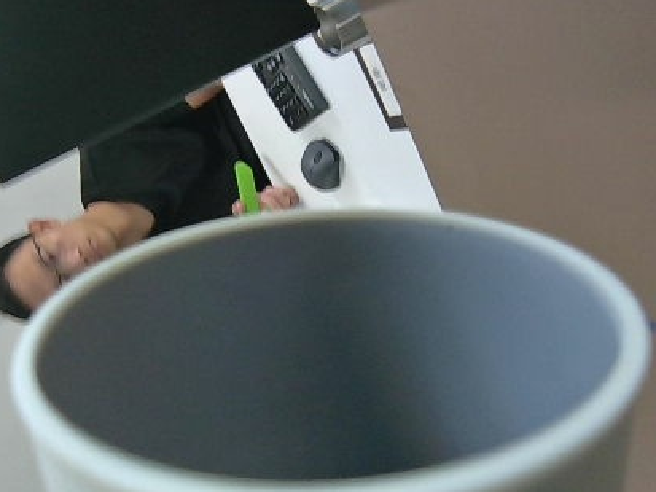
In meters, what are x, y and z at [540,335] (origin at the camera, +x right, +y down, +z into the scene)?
(0.037, 0.016, 0.132)

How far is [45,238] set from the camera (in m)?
1.379

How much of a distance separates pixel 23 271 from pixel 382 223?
1.352 m

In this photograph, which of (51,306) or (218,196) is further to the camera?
(218,196)

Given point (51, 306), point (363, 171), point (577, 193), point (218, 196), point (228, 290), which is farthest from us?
point (218, 196)

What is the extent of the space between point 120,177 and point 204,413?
1341mm

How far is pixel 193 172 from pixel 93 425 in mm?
1358

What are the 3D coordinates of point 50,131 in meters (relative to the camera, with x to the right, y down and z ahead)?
(-0.221, -0.091, 0.572)

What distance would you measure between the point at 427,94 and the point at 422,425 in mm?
543

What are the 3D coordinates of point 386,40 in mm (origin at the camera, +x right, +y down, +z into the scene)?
(52, -185, 666)

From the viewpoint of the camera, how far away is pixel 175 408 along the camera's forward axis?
13.5 centimetres

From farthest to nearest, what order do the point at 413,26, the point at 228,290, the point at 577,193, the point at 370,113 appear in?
the point at 370,113 → the point at 413,26 → the point at 577,193 → the point at 228,290

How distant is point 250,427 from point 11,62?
0.527 metres

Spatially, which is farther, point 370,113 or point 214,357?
point 370,113

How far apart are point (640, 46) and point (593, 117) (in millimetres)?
70

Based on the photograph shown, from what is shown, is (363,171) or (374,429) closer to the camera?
(374,429)

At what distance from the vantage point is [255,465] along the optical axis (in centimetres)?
14.6

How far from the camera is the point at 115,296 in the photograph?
12.5 cm

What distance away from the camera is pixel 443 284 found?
141mm

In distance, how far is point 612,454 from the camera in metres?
0.098

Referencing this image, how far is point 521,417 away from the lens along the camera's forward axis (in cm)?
13.9

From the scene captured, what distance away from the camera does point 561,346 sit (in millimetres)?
130

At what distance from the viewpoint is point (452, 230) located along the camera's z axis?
0.137 m
